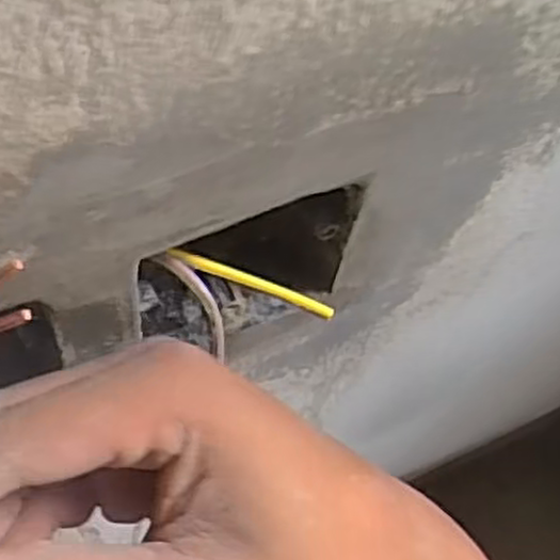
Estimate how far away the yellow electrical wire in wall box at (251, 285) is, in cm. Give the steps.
Opposite edges: (171, 251), (334, 314)
Real size ≈ 5.1 cm
Apparent size = √((334 - 171)² + (314 - 251)²) = 175 px
Focal length ≈ 800 px
Distance from the camera = focal length · real size / apparent size = 800 · 5.1 / 175 = 23.3 cm
